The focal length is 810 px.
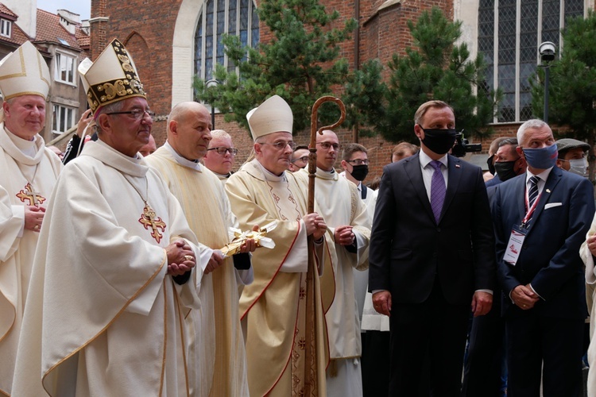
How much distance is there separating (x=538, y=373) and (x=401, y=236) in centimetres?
153

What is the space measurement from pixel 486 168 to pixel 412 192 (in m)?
14.8

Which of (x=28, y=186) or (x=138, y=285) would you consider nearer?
(x=138, y=285)

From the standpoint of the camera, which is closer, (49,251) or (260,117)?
(49,251)

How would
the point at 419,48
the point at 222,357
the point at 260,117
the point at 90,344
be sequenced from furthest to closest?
the point at 419,48 > the point at 260,117 > the point at 222,357 > the point at 90,344

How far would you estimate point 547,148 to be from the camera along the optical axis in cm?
614

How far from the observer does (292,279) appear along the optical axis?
634 cm

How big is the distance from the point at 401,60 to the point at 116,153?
44.9ft

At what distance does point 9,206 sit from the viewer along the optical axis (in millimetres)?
5668

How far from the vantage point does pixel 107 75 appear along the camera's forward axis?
4691 mm

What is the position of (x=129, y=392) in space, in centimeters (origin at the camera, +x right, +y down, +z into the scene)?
(-87, 101, 417)

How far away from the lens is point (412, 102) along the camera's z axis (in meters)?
17.4

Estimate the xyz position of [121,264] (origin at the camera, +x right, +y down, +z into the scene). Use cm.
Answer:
(-92, 35, 420)

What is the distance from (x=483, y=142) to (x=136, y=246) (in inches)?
671

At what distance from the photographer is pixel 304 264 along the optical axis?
6.24m

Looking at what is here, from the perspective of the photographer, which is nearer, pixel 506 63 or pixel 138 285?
pixel 138 285

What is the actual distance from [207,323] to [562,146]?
160 inches

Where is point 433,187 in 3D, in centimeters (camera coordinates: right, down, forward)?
(98, -8, 584)

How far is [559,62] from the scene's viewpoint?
635 inches

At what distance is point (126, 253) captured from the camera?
4195 millimetres

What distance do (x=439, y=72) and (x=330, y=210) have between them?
1043 cm

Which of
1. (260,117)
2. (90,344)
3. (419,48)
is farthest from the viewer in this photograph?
(419,48)

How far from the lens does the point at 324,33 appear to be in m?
20.5
